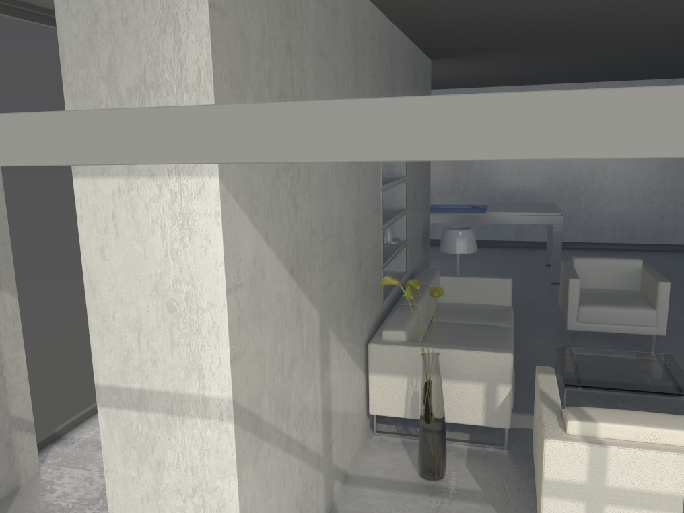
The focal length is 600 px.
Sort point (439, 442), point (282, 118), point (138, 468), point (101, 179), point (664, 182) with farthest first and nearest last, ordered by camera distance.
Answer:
point (664, 182)
point (439, 442)
point (138, 468)
point (101, 179)
point (282, 118)

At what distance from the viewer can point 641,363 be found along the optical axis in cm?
410

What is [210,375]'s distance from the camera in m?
1.80

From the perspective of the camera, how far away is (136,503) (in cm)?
197

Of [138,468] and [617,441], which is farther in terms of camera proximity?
[617,441]

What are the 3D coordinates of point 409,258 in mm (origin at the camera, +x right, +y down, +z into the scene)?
(562, 14, 4960)

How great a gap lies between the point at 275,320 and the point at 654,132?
1.78 m

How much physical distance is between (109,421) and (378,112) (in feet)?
5.85

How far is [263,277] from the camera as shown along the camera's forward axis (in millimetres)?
1996

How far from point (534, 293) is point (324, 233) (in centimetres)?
471

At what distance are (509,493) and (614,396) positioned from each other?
4.90 feet

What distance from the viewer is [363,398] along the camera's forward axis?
3.49 metres

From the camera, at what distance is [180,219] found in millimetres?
1725

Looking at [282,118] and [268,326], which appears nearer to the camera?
[282,118]

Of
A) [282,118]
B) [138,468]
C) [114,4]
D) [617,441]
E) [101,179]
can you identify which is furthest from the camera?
[617,441]

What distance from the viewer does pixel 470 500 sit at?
9.55 feet

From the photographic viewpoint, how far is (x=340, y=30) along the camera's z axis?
2.79 meters

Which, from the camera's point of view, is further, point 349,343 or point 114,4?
point 349,343

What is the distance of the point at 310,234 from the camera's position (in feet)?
8.04

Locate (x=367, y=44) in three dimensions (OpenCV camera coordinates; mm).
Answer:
(140, -1172, 3304)

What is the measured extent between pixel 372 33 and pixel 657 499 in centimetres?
268

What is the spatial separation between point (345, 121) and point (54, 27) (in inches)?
145

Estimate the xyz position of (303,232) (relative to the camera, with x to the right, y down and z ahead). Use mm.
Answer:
(-151, -95, 2376)
